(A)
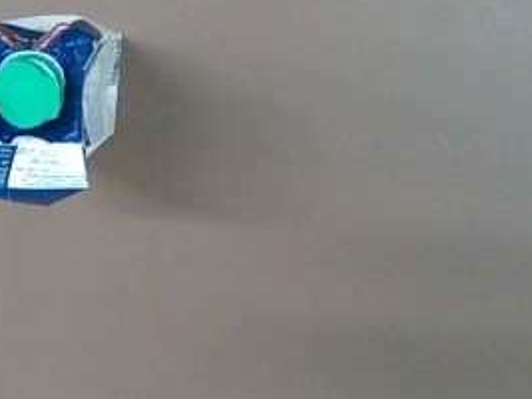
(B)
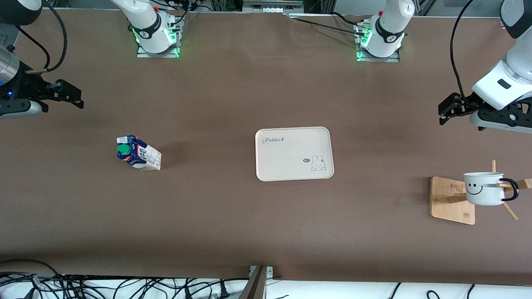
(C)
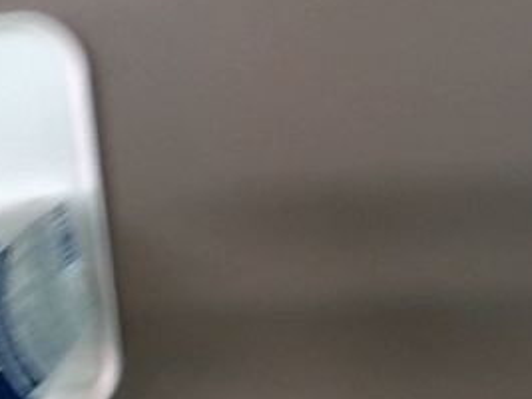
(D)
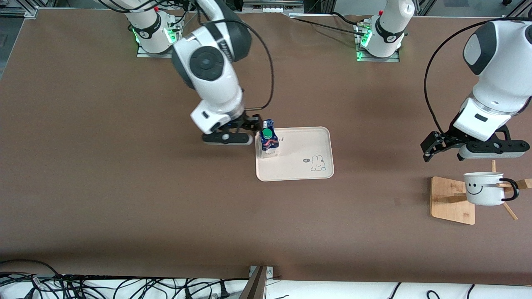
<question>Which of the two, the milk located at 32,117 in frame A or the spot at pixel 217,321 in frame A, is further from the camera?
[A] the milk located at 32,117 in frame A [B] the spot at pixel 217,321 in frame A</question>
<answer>[B] the spot at pixel 217,321 in frame A</answer>
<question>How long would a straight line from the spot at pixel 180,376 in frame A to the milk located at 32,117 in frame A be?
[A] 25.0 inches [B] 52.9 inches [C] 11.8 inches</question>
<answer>[C] 11.8 inches</answer>
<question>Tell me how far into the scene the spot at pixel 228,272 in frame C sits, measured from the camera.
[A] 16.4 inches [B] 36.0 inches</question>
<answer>[A] 16.4 inches</answer>
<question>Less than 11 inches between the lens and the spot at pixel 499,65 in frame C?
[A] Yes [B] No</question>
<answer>[B] No</answer>
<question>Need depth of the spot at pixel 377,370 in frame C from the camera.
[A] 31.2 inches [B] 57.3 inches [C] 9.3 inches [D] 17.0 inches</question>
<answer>[D] 17.0 inches</answer>
